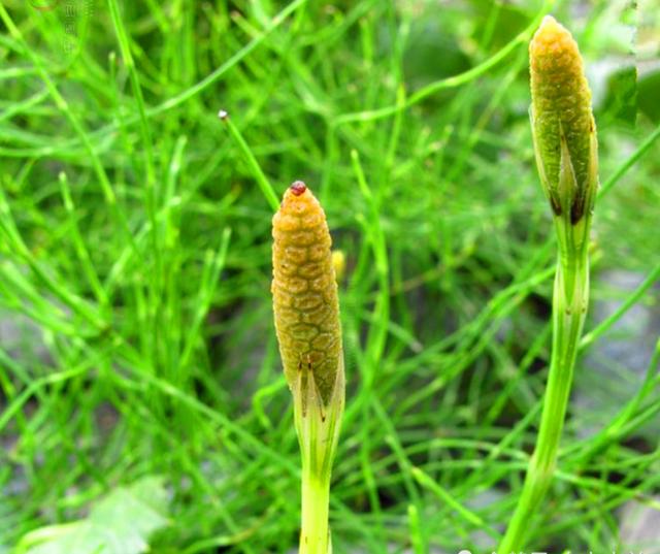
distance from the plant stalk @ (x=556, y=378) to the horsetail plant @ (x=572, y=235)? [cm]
1.8 cm
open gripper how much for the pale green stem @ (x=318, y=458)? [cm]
0.4 cm
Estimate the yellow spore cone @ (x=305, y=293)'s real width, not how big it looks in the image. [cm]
0.7 cm
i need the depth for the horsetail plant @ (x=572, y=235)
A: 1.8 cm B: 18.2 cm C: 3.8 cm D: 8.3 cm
B
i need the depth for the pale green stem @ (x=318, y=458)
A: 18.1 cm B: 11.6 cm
A
